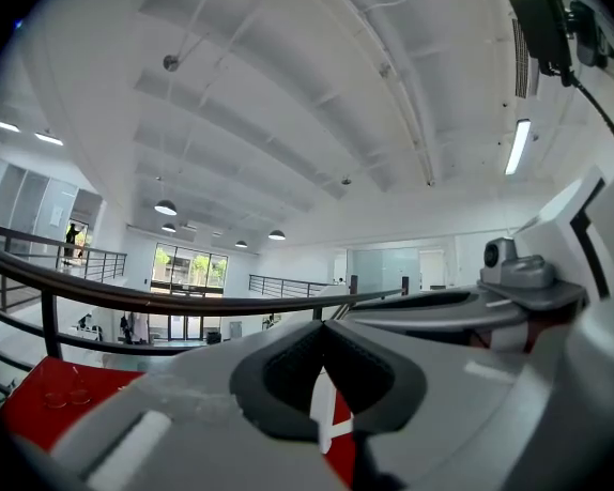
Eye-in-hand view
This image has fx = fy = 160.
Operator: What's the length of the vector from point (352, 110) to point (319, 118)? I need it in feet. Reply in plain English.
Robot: distance from point (352, 110) to point (319, 118) is roughly 1.8 ft
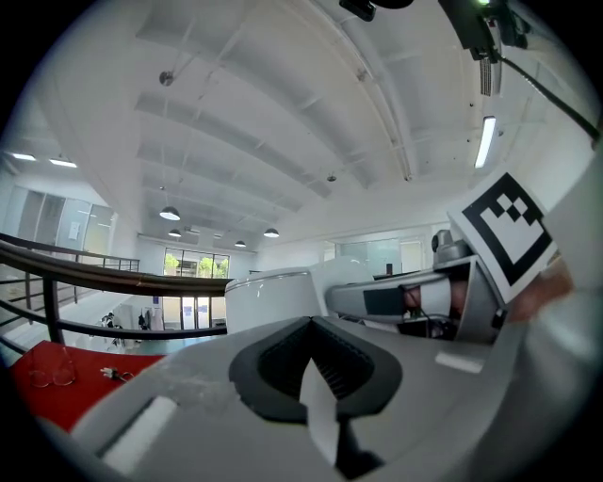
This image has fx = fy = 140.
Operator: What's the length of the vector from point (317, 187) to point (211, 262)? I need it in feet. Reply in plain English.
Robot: distance from point (317, 187) to point (211, 262) is roughly 20.5 ft
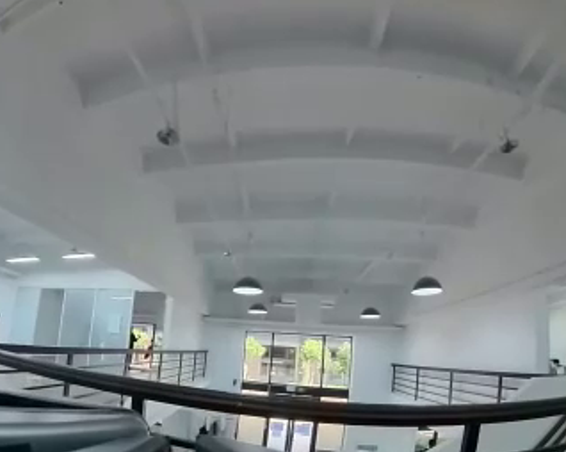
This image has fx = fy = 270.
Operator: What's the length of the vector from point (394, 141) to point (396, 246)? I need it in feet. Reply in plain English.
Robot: distance from point (394, 141) to point (396, 246) is roughly 10.2 ft
